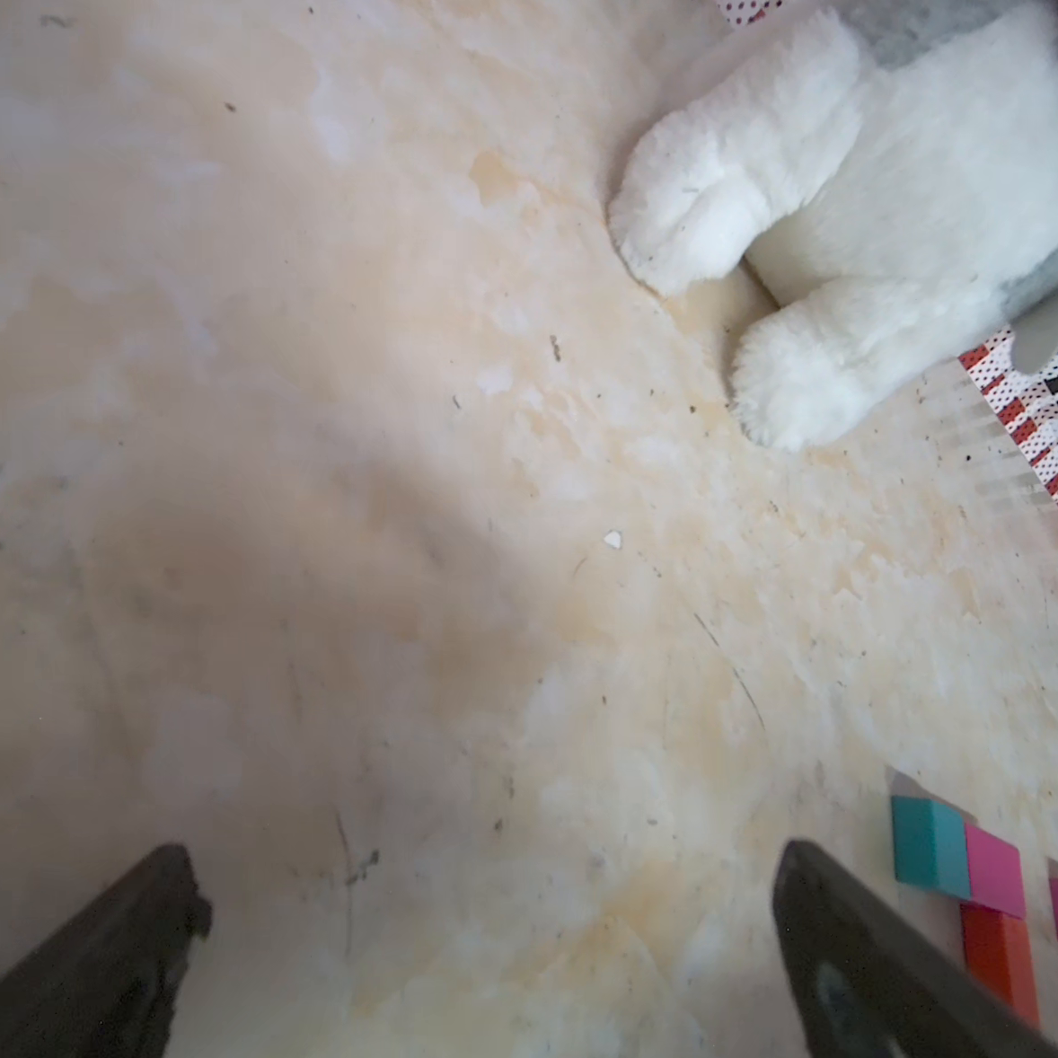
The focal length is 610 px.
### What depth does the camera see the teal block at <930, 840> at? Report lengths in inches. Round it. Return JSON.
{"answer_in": 9}

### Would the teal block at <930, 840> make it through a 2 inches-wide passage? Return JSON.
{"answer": true}

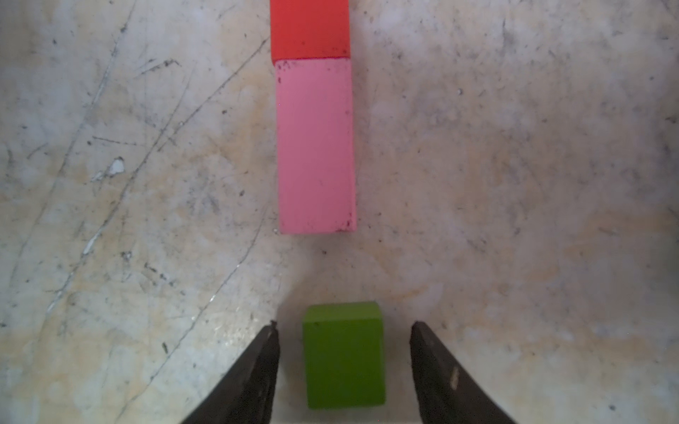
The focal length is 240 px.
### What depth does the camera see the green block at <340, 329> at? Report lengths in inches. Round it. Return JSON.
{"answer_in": 3}

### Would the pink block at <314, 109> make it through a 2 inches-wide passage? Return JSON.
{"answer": true}

